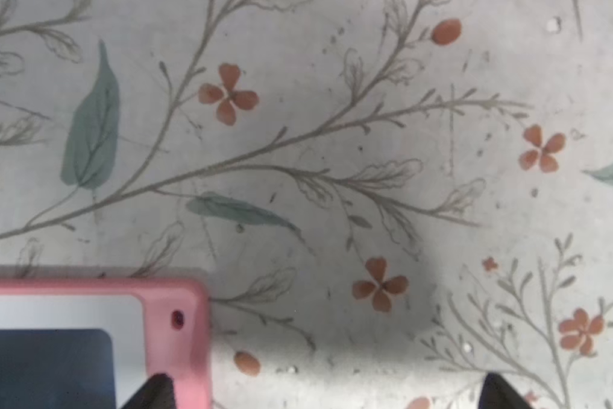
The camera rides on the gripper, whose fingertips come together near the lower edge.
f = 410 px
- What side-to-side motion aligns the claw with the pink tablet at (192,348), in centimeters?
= 3.4 to the left
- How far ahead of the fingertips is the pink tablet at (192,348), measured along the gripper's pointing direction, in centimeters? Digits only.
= 1.2
